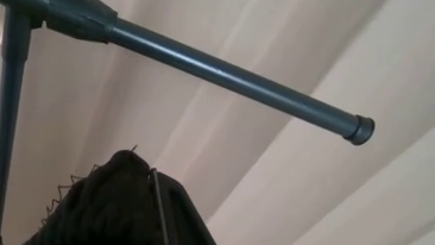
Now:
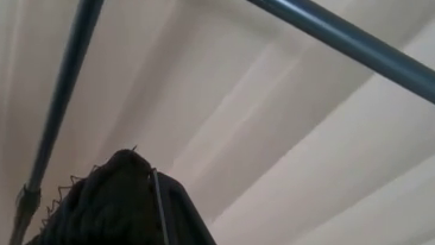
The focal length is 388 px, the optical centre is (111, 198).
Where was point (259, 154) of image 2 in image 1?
[215, 183]
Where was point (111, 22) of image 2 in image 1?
[58, 73]
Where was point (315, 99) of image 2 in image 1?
[256, 129]
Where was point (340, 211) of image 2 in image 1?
[301, 231]
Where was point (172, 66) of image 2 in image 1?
[121, 108]
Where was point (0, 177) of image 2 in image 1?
out of view
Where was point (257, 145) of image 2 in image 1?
[211, 175]
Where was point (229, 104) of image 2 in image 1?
[179, 139]
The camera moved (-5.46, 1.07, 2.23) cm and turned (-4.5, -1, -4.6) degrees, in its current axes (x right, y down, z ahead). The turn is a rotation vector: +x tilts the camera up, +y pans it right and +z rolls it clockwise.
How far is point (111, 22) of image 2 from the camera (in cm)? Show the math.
Same point in image 1: (58, 73)
Lens distortion: small
Corrected for the turn = (58, 73) rotated by (4.5, 1, 4.6) degrees = (75, 35)
Parallax in x = 75 − 111 = -36 px
Pixels from centre = 75 − 111 = -36 px
Depth = (focal length × move right − pixels from centre × move ahead) ÷ parallax = (388 × (-5.46) − (-36) × 2.23) ÷ (-36) = (-2118.48 − (-80.28)) ÷ (-36) = -2038.2 ÷ (-36) = 56.6 cm
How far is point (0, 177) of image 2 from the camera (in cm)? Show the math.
Same point in image 1: out of view, so can't triangulate
Depth by eye ≈ 102.1 cm
